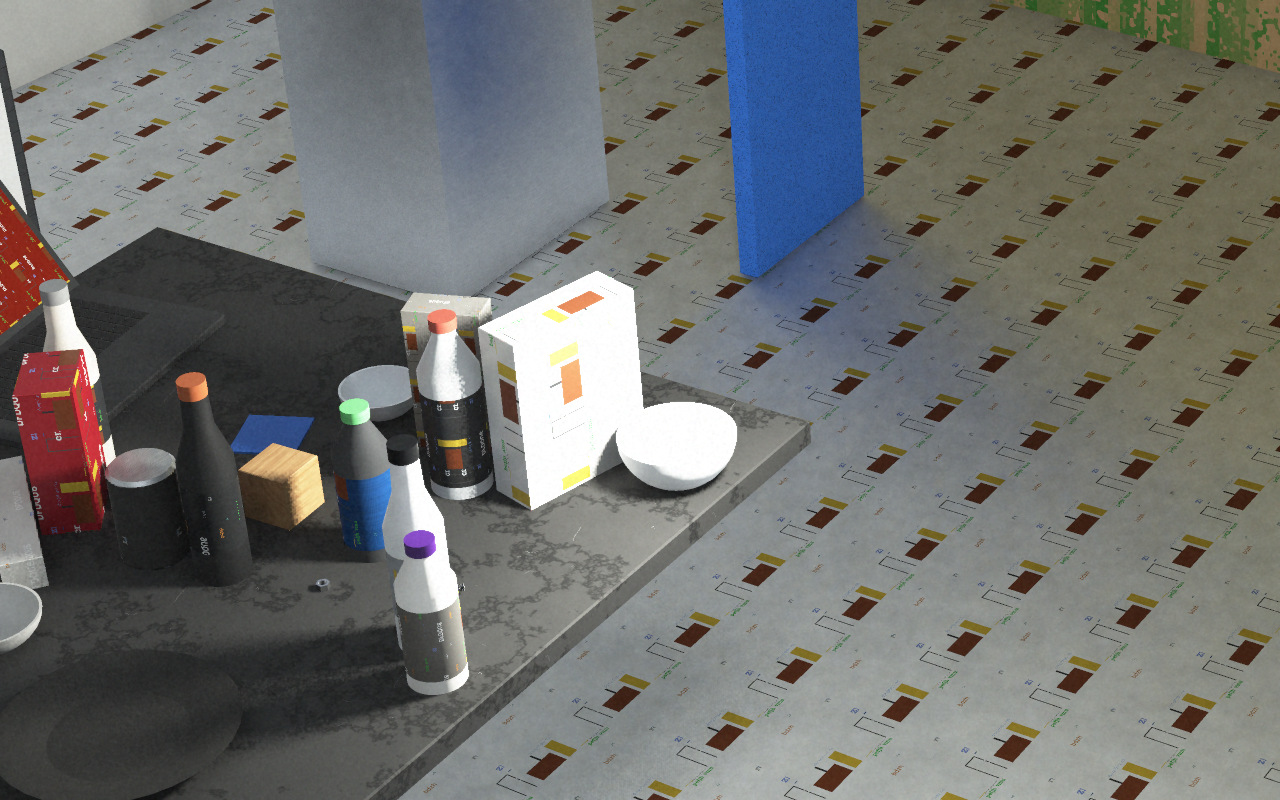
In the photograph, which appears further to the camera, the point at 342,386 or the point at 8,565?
the point at 342,386

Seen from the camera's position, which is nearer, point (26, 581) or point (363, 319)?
point (26, 581)

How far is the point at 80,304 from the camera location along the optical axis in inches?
139.06

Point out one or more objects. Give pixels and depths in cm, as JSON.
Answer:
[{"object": "block", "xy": [281, 486], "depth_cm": 306.0}, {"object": "bottle", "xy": [210, 491], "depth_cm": 294.7}]

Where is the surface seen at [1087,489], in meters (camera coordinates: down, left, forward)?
(0.132, -0.659, 4.291)

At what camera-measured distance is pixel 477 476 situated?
10.196ft

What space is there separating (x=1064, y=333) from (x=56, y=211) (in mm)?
1882

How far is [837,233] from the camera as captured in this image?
5035 mm

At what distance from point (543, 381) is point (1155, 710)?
1.194m

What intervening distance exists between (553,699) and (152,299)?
0.822 m

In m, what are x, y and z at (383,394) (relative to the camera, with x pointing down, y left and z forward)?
(-0.006, 0.291, 3.307)

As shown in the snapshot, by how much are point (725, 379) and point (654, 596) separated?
1.976 feet

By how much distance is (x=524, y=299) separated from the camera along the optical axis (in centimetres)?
491.6

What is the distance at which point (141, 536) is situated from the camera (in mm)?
3015

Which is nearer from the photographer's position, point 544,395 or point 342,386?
point 544,395

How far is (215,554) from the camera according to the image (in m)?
2.986

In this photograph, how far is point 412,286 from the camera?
4.953 meters

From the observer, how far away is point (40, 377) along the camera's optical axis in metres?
3.055
